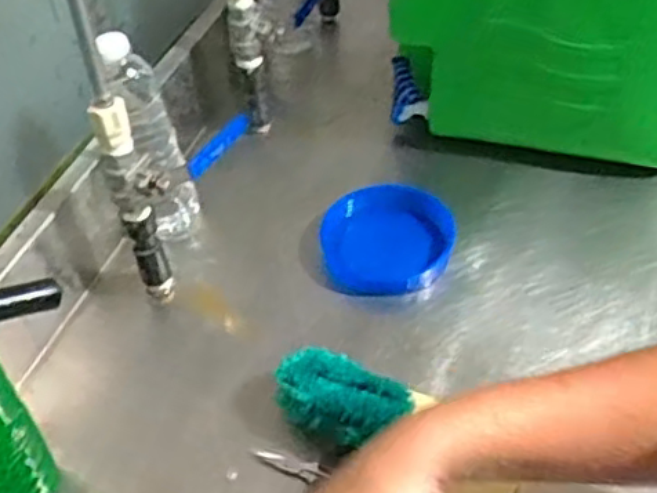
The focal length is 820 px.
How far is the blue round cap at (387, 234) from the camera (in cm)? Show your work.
Edges: (317, 239), (456, 239)
Physical size ≈ 13.1 cm
Size in pixels = 456 - 317 = 139 px
Depth = focal length × physical size / size in pixels = 820 × 13.1 / 139 = 77.3 cm
